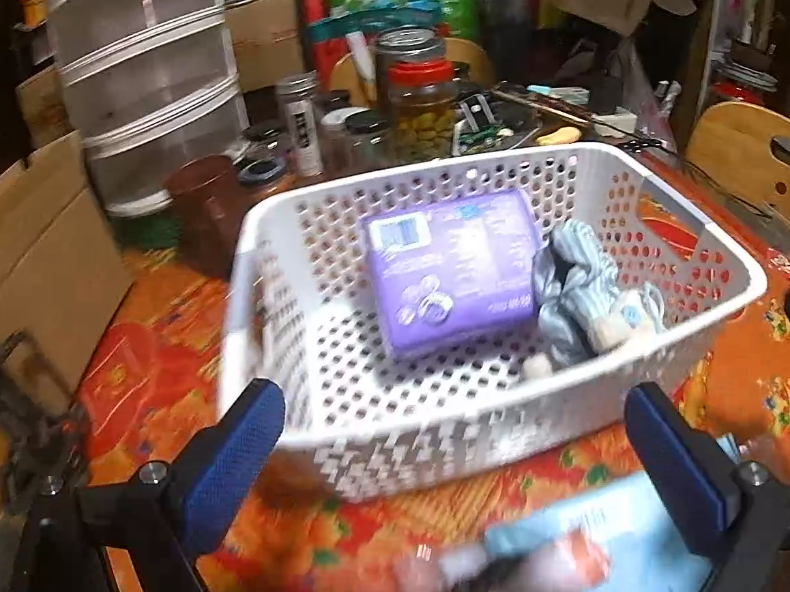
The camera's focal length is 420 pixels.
Q: the purple pack at (x=452, y=269) how wide
(in centimeters) Number only.
A: 11.0
Q: Compare the depth of the purple pack at (x=452, y=269) and the light blue pack at (x=616, y=569). Which is farther?
A: purple pack
Q: How far away does the white perforated basket at (x=725, y=256) sit from the point where this was shot in centimeters? Number only.
A: 23.2
